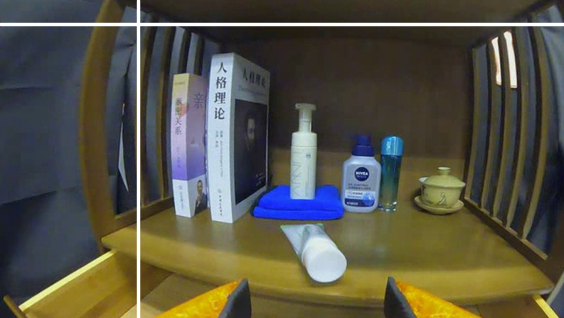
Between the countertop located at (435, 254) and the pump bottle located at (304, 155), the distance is 26.6 centimeters.
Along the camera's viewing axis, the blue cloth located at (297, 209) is 39.8 centimeters out.
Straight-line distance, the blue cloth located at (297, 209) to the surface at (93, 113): 32.3 centimeters.
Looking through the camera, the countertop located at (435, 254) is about 26.0 centimeters away.
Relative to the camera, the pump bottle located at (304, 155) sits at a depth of 44.7 centimeters.
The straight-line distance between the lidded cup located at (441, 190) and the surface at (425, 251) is 15.5 centimeters.
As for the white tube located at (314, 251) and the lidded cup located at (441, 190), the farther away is the lidded cup.
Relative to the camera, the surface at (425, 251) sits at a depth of 27.0 centimeters.
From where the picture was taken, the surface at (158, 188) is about 43.1 centimeters away.
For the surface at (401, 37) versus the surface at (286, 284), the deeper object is the surface at (401, 37).
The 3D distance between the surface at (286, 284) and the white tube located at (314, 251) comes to 4.5 centimeters.
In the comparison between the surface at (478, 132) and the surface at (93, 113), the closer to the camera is the surface at (93, 113).
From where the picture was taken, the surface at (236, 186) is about 39.2 centimeters away.
